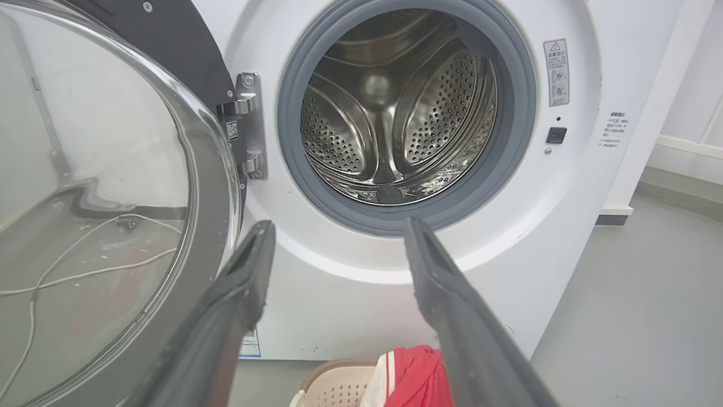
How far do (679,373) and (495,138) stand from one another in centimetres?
70.0

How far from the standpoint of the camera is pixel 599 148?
45.0 centimetres

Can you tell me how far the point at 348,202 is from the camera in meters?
0.521

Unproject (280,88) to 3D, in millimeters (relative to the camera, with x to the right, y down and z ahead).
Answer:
(-106, -148, 421)

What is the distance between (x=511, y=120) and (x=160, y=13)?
16.49 inches

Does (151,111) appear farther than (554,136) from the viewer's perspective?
No

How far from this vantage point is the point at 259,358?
629 millimetres

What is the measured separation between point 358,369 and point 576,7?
1.844 ft

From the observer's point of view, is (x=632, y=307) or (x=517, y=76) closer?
(x=517, y=76)

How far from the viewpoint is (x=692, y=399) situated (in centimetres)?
63.1

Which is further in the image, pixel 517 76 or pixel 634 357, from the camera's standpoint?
pixel 634 357

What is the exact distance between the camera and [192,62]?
30.5cm

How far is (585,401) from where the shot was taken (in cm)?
62.7

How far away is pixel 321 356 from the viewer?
2.055 ft

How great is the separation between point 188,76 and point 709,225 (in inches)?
71.01

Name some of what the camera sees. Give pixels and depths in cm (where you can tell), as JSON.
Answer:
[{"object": "washing machine door", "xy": [54, 211]}, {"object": "cream laundry basket", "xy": [322, 405], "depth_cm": 50.4}]

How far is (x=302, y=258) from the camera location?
516 millimetres

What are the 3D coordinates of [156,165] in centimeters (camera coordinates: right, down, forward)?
(-17.8, -3.3, 27.4)
